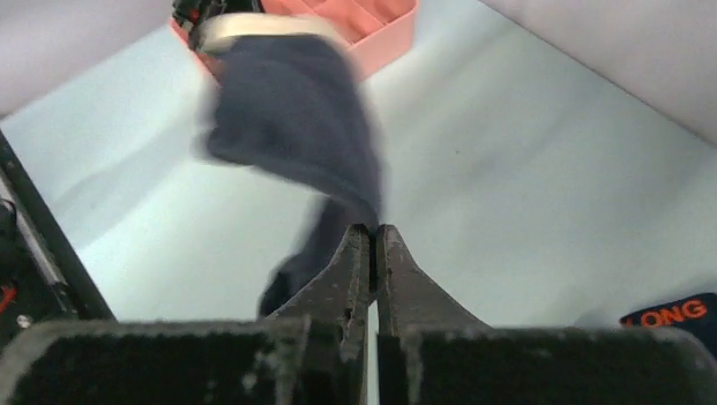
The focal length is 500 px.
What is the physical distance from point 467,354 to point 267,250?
59.4 cm

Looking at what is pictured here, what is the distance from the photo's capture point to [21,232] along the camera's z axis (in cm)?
65.9

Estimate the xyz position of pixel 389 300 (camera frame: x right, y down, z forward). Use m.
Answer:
(0.006, 0.017, 0.089)

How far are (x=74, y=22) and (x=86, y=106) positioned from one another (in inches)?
6.16

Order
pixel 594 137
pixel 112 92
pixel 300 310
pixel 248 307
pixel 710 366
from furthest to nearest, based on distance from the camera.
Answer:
pixel 112 92
pixel 594 137
pixel 248 307
pixel 300 310
pixel 710 366

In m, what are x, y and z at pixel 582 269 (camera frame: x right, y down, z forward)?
(0.255, 0.076, 0.558)

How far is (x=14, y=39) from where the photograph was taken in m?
0.76

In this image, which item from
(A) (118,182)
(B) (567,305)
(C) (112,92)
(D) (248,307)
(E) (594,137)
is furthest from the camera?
(C) (112,92)

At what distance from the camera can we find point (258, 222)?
633 millimetres

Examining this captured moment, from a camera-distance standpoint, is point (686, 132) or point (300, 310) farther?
point (686, 132)

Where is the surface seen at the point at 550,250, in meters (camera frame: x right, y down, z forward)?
(0.224, 0.056, 0.573)

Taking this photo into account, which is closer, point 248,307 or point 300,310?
point 300,310

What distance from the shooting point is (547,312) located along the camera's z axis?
542mm

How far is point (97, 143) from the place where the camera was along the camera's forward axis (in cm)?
72.1

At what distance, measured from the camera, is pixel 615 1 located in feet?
1.97

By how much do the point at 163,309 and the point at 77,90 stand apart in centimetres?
40.6

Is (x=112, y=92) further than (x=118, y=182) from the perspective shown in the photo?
Yes

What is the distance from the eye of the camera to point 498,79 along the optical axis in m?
0.70

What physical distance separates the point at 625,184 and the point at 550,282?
16.6 centimetres

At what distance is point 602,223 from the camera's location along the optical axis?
1.904ft

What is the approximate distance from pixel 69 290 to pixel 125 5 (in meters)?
0.48

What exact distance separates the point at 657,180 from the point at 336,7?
1.674ft

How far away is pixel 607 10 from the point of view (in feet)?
2.03
